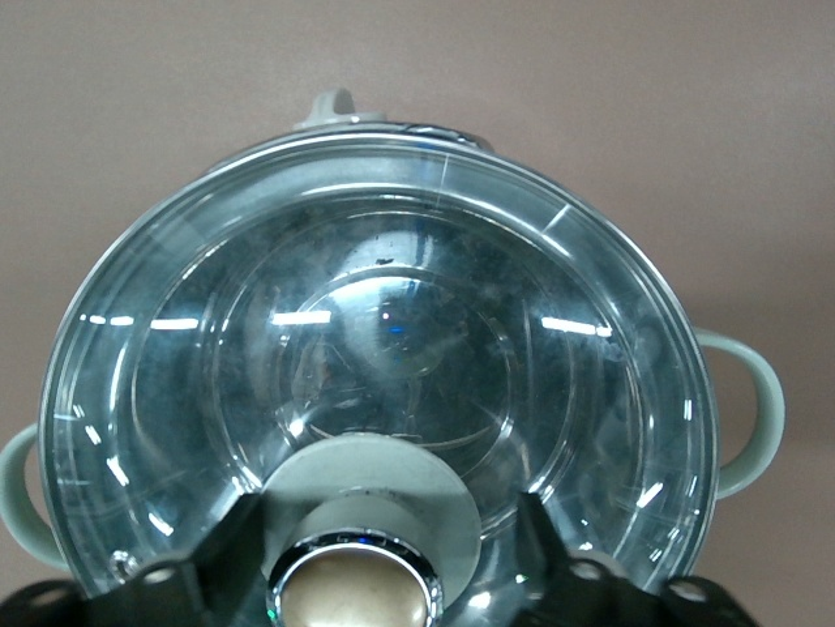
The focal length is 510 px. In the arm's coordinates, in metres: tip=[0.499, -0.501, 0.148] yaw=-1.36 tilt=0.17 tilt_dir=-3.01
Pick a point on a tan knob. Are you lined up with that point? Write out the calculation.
Tan knob: pixel (358, 596)
Where the gripper would land: (389, 510)
Gap right in the image ≈ -0.005 m
Gap up in the image ≈ 0.002 m
Image right, in the arm's axes = (cos(yaw), sin(yaw)) = (cos(-1.36), sin(-1.36)) = (0.209, -0.978)
Image up, in the arm's axes = (-sin(yaw), cos(yaw)) = (0.978, 0.209)
Move = gap right × image right + gap up × image up = -0.005 × (0.209, -0.978) + 0.002 × (0.978, 0.209) = (0.001, 0.005) m
Goal = tip + move = (0.499, -0.501) + (0.001, 0.005) = (0.500, -0.496) m
Distance to move = √(0.001² + 0.005²) = 0.005 m
Lined up (within 0.02 m)? 0.005 < 0.02, so yes
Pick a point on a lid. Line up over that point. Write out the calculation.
Lid: pixel (380, 327)
Where the gripper would land: (389, 510)
Gap right in the image ≈ -0.003 m
Gap up in the image ≈ 0.053 m
Image right, in the arm's axes = (cos(yaw), sin(yaw)) = (cos(-1.36), sin(-1.36)) = (0.209, -0.978)
Image up, in the arm's axes = (-sin(yaw), cos(yaw)) = (0.978, 0.209)
Move = gap right × image right + gap up × image up = -0.003 × (0.209, -0.978) + 0.053 × (0.978, 0.209) = (0.051, 0.014) m
Goal = tip + move = (0.499, -0.501) + (0.051, 0.014) = (0.550, -0.487) m
Distance to move = √(0.051² + 0.014²) = 0.053 m
Lined up already (within 0.02 m)? 0.053 ≥ 0.02, so no
